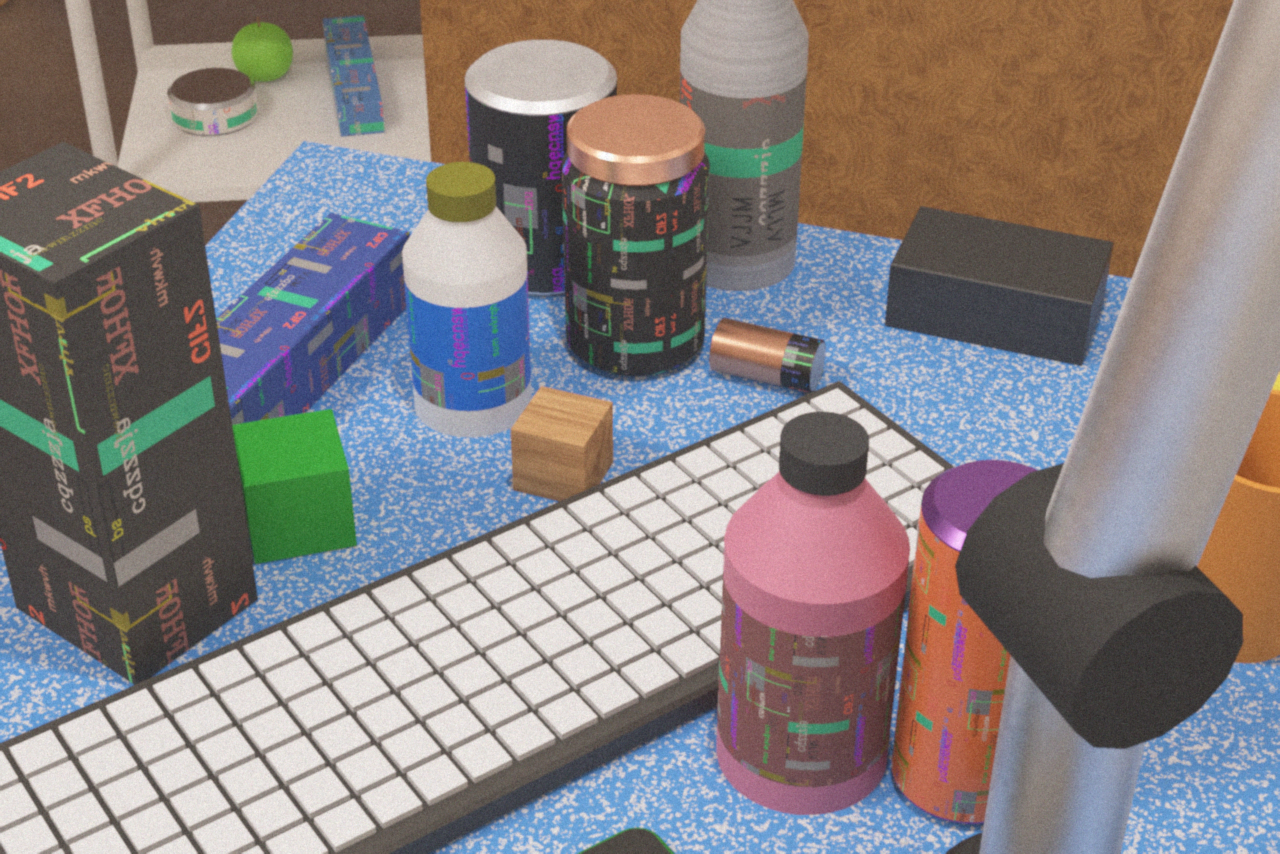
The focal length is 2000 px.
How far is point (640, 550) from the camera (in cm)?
82.8
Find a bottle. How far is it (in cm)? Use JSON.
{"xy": [811, 625], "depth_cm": 67.9}
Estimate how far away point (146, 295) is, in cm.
71.0
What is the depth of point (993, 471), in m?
0.682
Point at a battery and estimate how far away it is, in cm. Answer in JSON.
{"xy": [767, 355], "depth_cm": 93.5}
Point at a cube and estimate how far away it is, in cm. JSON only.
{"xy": [561, 444], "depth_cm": 86.0}
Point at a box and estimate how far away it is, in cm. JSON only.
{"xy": [114, 416], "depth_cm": 72.0}
